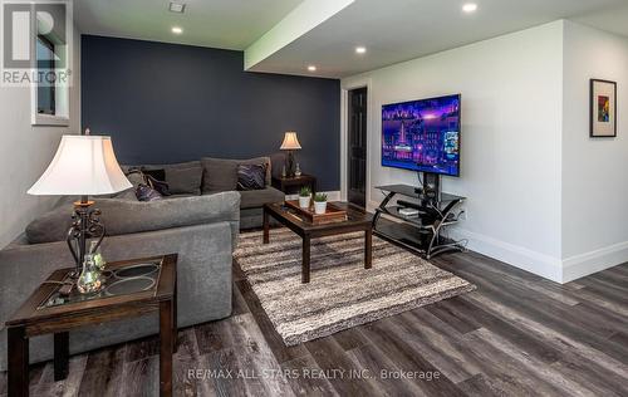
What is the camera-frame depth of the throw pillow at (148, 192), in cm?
318.2
